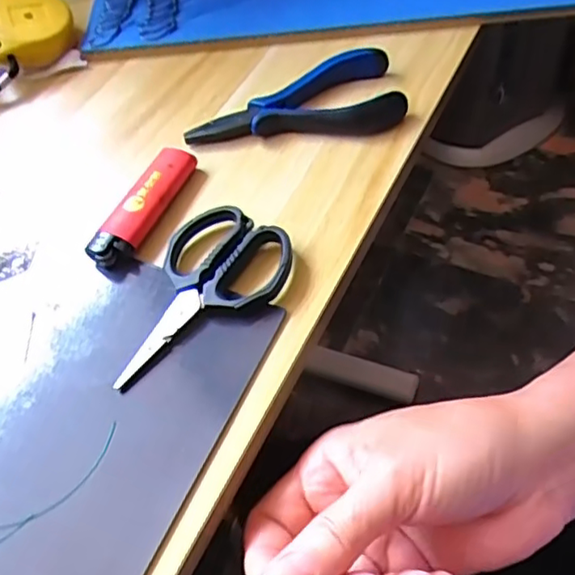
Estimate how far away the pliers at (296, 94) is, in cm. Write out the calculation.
Edges: (184, 132), (401, 121)
Real size across the line of sight ≈ 12.2 cm
Size in pixels = sqrt((401 - 184)^2 + (132 - 121)^2) = 217 px
Focal length ≈ 610 px
Distance from the camera = focal length * real size / size in pixels = 610 * 12.2 / 217 = 34.3 cm
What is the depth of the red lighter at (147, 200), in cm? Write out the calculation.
Edges: (186, 152), (97, 266)
Real size across the line of sight ≈ 7.4 cm
Size in pixels = sqrt((186 - 97)^2 + (266 - 152)^2) = 145 px
Distance from the camera = focal length * real size / size in pixels = 610 * 7.4 / 145 = 31.1 cm
